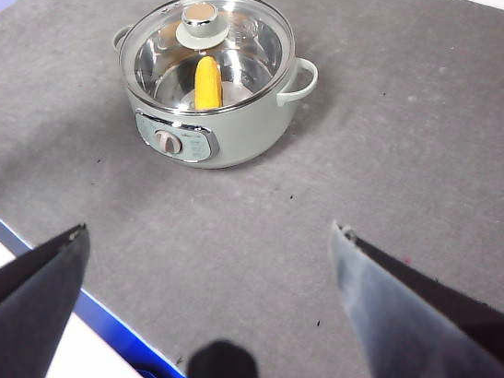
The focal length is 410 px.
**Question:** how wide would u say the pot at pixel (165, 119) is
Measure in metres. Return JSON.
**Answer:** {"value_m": 0.23}

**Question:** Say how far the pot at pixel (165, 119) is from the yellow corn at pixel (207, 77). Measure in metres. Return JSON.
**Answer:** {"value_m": 0.12}

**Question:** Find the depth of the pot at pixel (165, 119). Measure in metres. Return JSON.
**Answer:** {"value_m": 0.51}

